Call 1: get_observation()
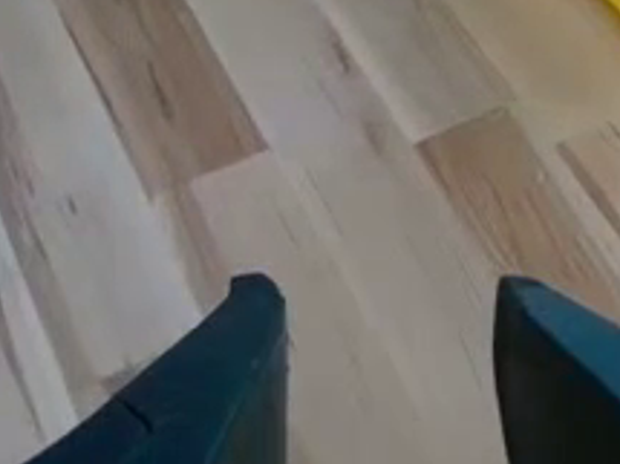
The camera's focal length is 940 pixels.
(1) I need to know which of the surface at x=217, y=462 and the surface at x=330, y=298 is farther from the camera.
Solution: The surface at x=330, y=298
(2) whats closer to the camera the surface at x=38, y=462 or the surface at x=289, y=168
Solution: The surface at x=38, y=462
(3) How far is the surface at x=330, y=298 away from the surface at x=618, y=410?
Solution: 217 mm
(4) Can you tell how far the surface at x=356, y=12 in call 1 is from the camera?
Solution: 342 mm
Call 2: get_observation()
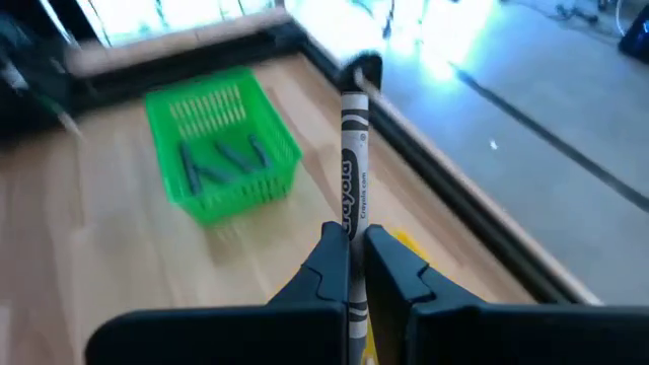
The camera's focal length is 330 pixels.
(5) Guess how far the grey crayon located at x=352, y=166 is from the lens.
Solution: 93 mm
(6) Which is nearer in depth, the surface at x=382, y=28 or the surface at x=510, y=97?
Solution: The surface at x=510, y=97
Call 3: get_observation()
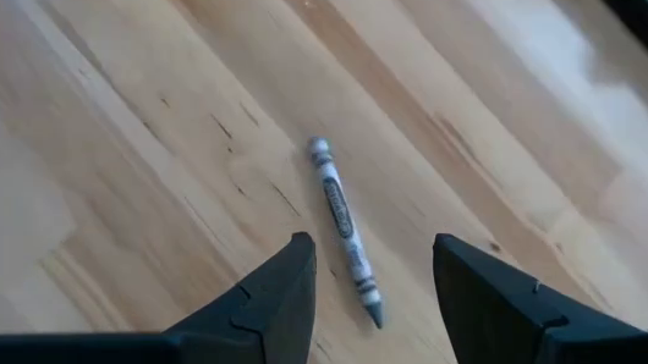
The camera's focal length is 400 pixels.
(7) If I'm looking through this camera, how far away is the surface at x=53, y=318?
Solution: 172 mm
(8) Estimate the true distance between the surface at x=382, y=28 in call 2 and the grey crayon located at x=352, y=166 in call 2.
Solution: 2577 mm
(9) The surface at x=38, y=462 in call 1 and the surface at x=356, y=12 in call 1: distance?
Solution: 295 mm
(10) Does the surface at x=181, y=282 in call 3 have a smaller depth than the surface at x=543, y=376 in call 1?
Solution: No
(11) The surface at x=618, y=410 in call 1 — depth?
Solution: 74 mm
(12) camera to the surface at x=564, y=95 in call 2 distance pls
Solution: 1890 mm
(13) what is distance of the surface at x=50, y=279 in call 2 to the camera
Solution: 270 mm
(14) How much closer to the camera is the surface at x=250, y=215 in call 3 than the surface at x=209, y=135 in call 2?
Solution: 192 mm
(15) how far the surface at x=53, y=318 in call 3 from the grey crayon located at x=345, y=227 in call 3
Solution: 130 mm
